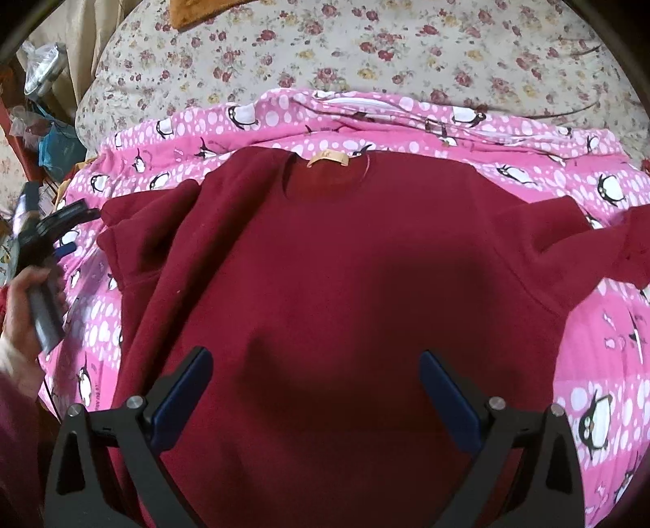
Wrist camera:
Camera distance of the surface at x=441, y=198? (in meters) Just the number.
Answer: 0.176
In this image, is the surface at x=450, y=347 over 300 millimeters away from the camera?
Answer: Nope
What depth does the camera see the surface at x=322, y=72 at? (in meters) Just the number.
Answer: 0.262
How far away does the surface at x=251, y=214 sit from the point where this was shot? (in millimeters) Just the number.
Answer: 214
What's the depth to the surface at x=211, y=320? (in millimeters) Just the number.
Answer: 157
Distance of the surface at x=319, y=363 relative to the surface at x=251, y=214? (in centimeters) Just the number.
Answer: 14.6
